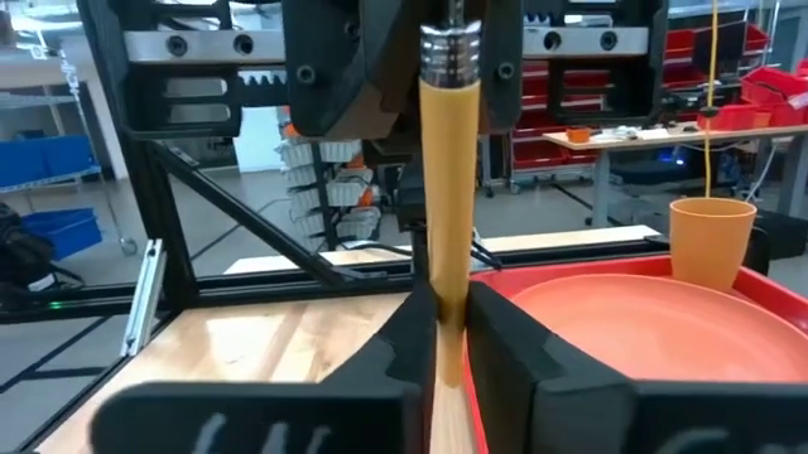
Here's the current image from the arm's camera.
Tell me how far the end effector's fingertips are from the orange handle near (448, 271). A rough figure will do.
Distance is 2 cm.
